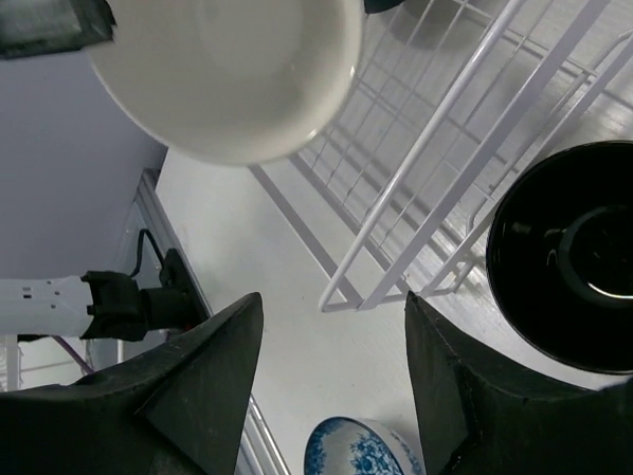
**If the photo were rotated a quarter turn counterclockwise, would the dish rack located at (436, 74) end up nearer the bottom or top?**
Top.

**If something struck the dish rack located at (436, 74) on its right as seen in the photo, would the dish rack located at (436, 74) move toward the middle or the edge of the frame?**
The middle.

